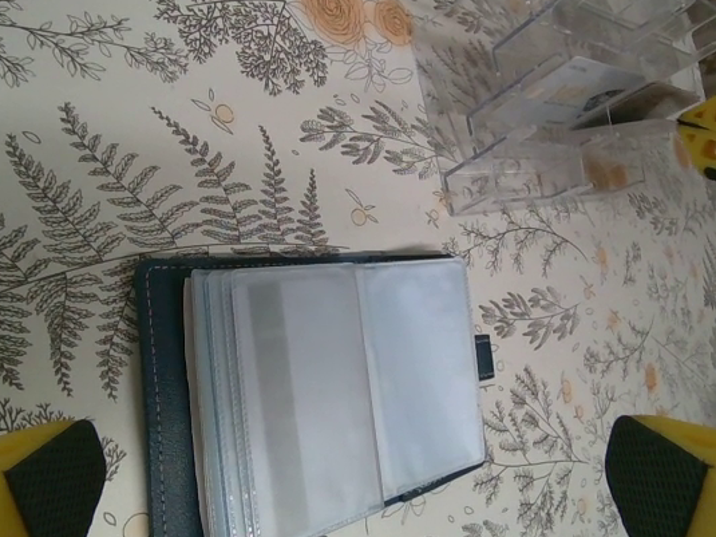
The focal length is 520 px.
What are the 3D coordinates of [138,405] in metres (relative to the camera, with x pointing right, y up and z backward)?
(-0.069, -0.043, -0.162)

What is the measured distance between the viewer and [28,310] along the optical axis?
0.145 meters

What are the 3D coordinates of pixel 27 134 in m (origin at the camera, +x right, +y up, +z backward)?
(-0.099, 0.040, -0.151)

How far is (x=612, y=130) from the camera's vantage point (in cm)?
31.7

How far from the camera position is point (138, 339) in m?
0.164

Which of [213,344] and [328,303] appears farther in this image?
[328,303]

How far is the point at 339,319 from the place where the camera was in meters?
0.202

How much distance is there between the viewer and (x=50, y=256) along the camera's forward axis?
5.94 inches

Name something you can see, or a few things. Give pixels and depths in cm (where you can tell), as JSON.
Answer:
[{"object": "clear plastic tray", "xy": [580, 63]}, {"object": "open card holder", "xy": [312, 398], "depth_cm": 18.9}]

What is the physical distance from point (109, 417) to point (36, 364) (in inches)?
1.02

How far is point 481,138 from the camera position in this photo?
29.9 centimetres

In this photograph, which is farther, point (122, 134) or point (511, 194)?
point (511, 194)

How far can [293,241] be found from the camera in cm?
20.9

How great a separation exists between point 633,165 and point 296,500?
0.419m

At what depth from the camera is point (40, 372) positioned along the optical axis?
145 mm

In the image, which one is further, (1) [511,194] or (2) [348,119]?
(1) [511,194]

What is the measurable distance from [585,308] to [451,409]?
0.174 m

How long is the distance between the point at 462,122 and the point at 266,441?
0.209 meters
